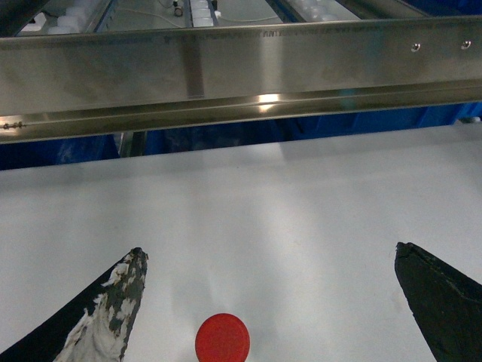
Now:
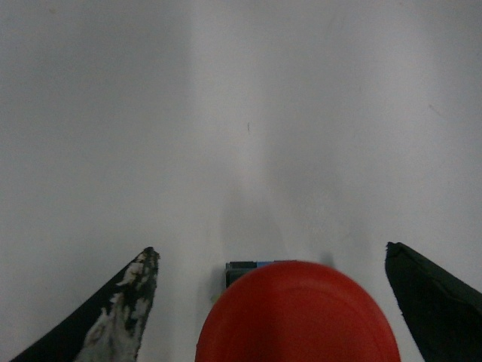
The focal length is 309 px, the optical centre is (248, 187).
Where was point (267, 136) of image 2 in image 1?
[224, 275]
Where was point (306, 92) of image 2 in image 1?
[239, 250]
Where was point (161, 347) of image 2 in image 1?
out of view
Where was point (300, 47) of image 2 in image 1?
[234, 229]
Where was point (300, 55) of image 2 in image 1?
[235, 233]
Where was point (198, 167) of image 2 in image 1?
[194, 295]
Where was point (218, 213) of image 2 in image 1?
[205, 315]
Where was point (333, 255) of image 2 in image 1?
[260, 326]
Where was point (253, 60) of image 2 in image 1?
[213, 240]
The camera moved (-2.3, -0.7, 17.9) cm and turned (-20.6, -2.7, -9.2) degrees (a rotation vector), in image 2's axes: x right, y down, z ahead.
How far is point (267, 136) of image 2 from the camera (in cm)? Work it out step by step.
Same point in image 1: (224, 275)
Lens distortion: small
With the camera's turn undone = (224, 275) rotated by (20.6, 2.7, 9.2) degrees = (235, 158)
Parallax in x = 235 - 267 = -32 px
Pixels from centre = 235 - 248 = -13 px
Depth = (focal length × move right - pixels from centre × move ahead) / parallax = (309 × (-2.3) - (-13) × 17.9) / (-32) = (-710.7 - (-232.7)) / (-32) = -478 / (-32) = 14.9 cm
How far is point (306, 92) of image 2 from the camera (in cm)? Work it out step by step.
Same point in image 1: (239, 250)
Lens distortion: small
With the camera's turn undone = (239, 250) rotated by (20.6, 2.7, 9.2) degrees = (253, 137)
Parallax in x = 253 - 306 = -53 px
Pixels from centre = 253 - 248 = 5 px
Depth = (focal length × move right - pixels from centre × move ahead) / parallax = (309 × (-2.3) - 5 × 17.9) / (-53) = (-710.7 - 89.5) / (-53) = -800.2 / (-53) = 15.1 cm
